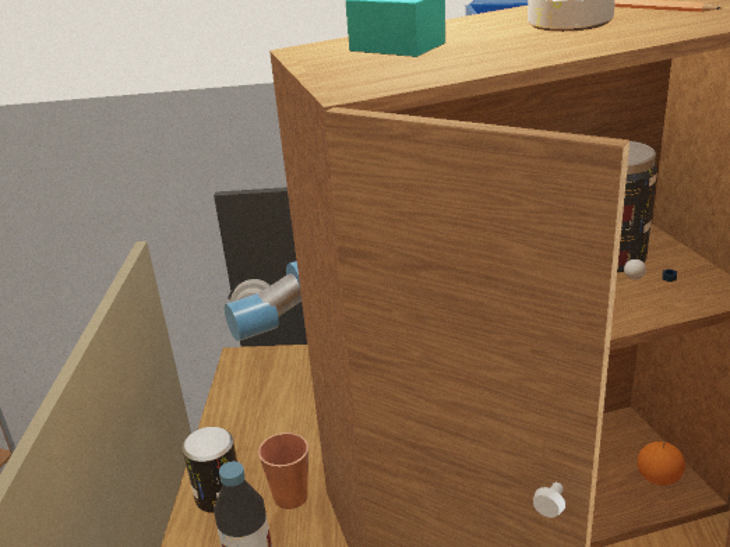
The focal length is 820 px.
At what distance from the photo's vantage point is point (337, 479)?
108.7 cm

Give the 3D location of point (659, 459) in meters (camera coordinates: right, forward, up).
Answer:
(0.399, 1.143, -0.254)

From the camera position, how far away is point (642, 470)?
1.160m

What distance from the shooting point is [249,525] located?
98.4 centimetres

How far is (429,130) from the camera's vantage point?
2.146 feet

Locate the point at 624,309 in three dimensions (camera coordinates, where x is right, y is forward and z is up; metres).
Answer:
(0.302, 0.987, -0.042)

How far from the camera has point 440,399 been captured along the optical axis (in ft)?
2.559

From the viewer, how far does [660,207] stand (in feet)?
3.753

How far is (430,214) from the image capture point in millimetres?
689

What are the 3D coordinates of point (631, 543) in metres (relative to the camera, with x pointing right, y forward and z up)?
(0.350, 1.101, -0.356)

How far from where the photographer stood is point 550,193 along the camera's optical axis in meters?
0.623

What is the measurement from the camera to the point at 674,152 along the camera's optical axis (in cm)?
109.3
